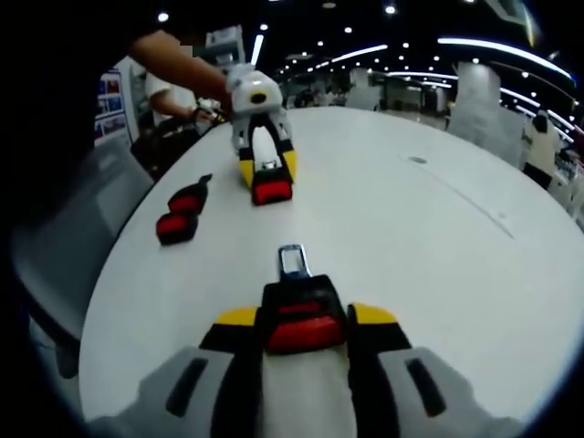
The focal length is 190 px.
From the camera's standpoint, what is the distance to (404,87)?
12.930 feet

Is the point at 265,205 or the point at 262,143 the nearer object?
the point at 265,205

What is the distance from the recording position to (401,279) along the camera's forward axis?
0.447ft

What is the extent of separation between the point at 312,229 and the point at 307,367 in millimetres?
133

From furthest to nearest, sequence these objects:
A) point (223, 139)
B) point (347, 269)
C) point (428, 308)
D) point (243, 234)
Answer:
point (223, 139), point (243, 234), point (347, 269), point (428, 308)

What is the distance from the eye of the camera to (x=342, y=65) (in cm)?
434.7

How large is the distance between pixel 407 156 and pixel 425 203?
0.661 feet

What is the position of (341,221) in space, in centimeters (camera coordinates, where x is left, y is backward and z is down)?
(-4.6, -20.4, -0.2)

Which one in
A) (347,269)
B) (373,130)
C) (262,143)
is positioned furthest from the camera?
(373,130)

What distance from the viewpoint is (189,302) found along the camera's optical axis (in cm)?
13.7

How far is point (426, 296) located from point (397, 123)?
886 millimetres

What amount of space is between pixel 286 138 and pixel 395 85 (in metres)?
6.19

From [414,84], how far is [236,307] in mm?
6403

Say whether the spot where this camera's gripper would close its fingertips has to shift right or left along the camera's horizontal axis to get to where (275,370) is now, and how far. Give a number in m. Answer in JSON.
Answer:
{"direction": "left", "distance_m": 0.019}

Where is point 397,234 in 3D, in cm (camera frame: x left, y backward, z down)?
(-10.0, -17.8, 1.1)

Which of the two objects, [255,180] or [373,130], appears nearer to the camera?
[255,180]

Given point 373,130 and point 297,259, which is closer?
point 297,259

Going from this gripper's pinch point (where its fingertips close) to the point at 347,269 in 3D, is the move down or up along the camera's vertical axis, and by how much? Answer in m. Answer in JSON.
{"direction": "up", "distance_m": 0.023}

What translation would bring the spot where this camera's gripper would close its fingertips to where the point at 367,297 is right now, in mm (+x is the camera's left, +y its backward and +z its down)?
(-47, -4, -6)

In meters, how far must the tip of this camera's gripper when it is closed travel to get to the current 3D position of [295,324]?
0.03

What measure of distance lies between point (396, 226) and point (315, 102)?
6.03 m

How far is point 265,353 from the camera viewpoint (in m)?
0.10

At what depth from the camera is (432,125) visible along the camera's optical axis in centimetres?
366.9

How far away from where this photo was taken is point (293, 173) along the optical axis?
27.3cm

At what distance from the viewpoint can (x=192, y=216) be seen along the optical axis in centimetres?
21.0

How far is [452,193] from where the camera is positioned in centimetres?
22.8

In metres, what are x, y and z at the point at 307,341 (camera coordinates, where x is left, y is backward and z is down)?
(-0.004, -0.091, 0.065)
